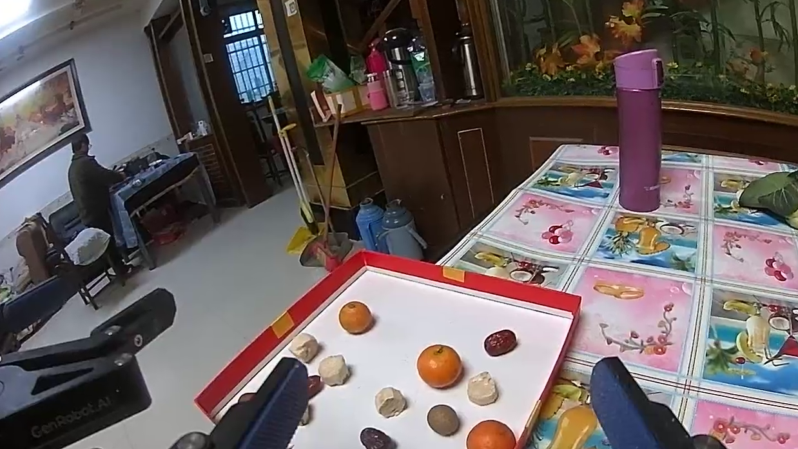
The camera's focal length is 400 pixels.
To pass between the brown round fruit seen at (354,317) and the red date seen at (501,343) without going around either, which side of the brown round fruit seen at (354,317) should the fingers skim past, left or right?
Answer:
Right.
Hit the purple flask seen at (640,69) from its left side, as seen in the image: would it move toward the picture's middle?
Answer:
No.
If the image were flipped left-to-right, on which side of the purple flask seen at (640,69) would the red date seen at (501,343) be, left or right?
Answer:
Right.
